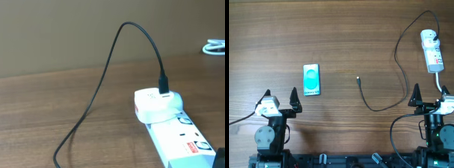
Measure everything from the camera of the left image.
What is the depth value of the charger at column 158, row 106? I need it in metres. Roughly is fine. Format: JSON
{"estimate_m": 0.36}
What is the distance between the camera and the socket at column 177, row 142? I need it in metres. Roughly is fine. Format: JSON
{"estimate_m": 0.33}
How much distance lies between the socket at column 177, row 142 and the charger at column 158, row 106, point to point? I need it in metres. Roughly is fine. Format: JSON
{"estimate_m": 0.06}
